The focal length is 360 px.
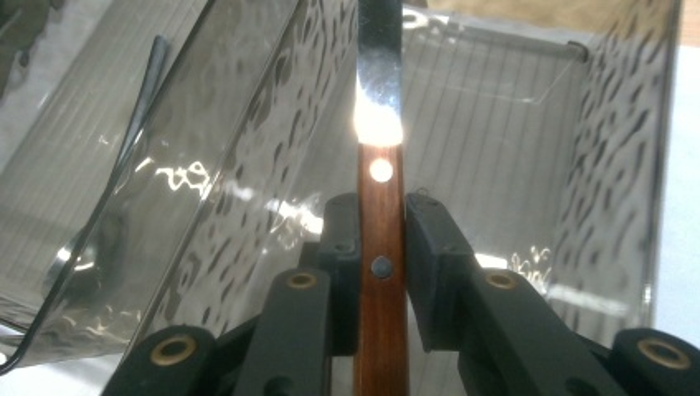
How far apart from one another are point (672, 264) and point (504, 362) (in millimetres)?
192

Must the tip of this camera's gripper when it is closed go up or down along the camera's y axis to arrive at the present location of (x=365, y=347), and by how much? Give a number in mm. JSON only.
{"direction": "down", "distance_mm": 28}

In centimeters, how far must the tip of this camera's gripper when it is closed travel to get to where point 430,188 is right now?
10.2

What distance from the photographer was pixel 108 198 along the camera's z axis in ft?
0.454

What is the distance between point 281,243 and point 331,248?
0.433ft

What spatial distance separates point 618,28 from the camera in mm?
193

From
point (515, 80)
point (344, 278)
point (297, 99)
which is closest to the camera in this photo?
point (344, 278)

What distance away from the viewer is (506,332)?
2.19 inches

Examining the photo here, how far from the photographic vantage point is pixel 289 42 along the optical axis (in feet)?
0.525

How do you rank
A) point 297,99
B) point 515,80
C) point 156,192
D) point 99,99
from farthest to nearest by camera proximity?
point 99,99
point 515,80
point 297,99
point 156,192

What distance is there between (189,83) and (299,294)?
0.138 metres

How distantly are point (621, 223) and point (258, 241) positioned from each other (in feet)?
0.526

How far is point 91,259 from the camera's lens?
139 millimetres

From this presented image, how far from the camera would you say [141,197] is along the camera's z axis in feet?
0.511

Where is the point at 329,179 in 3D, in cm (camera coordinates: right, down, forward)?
(-1.2, -1.1, 21.2)

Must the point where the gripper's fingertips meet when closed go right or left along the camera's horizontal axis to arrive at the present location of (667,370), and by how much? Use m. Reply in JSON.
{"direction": "right", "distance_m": 0.037}

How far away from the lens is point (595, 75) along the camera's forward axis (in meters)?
0.205

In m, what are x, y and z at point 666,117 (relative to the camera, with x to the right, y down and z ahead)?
(0.114, -0.029, 0.128)

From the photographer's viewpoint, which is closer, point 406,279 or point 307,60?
point 406,279

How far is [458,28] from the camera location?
0.239 meters

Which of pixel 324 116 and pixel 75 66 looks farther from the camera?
pixel 75 66

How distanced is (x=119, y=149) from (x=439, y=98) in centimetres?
20.9

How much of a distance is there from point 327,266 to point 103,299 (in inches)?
5.13

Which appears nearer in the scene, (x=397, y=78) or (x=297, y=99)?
(x=397, y=78)

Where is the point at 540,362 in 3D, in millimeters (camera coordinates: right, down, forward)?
(27, 23, 50)

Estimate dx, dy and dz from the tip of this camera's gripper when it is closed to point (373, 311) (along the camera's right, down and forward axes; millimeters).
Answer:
(-3, 20, -28)

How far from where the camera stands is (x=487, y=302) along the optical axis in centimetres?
6.3
